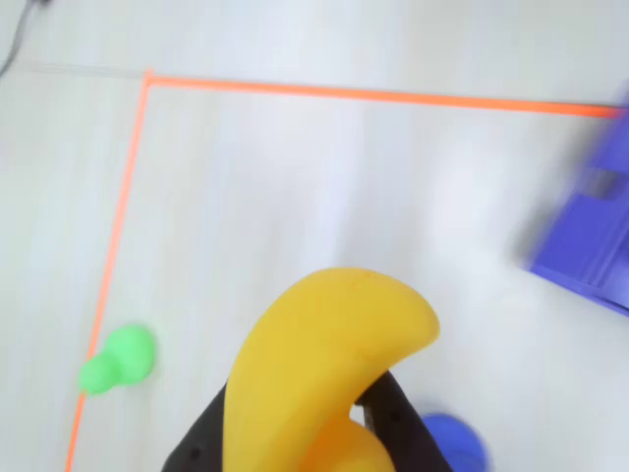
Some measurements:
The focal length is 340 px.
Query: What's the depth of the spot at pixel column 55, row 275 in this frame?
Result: Approximately 373 millimeters.
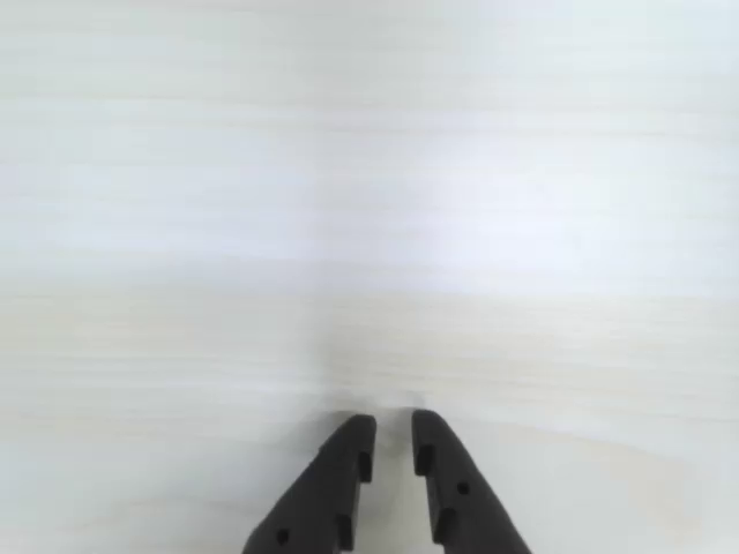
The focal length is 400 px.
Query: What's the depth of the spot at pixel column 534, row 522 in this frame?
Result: Approximately 126 millimeters.
